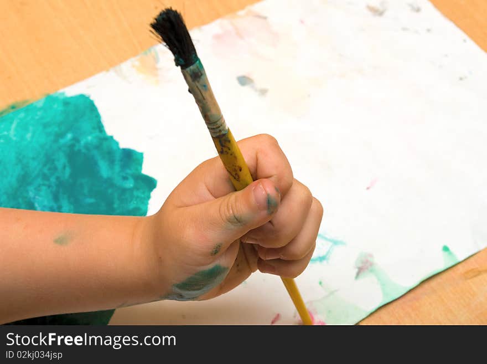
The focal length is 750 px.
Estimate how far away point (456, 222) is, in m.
0.548
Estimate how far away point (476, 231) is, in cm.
54.5
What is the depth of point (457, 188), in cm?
56.1
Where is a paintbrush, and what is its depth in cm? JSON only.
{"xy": [212, 114], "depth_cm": 37.8}
